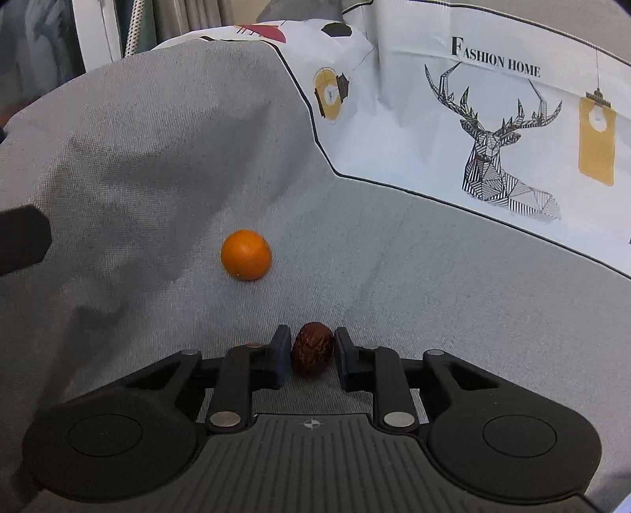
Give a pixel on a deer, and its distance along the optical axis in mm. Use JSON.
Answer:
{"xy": [487, 174], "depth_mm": 284}

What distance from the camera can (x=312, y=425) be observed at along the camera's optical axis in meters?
0.056

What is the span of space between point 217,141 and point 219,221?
66mm

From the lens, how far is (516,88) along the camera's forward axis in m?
0.261

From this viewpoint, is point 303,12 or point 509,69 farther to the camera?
point 303,12

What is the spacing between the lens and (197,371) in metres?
0.082

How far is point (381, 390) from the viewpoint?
7.0 centimetres

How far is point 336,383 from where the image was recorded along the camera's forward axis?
0.160m

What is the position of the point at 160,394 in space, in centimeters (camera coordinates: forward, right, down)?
(6.3, -3.9, 3.3)

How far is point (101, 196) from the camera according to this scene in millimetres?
139

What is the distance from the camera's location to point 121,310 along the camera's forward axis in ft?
0.577

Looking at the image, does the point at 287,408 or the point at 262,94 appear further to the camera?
the point at 262,94

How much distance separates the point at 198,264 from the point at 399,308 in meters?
0.154

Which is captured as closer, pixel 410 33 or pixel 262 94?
pixel 262 94

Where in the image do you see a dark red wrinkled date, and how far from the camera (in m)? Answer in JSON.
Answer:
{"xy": [312, 348], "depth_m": 0.144}

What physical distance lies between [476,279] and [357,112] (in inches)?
10.37

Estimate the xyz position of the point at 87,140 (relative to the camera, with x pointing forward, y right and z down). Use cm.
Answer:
(12.2, -13.0, -7.2)

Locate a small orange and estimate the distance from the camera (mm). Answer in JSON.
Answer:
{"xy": [245, 255], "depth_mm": 205}

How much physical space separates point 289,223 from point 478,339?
181mm

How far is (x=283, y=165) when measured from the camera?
0.876 feet
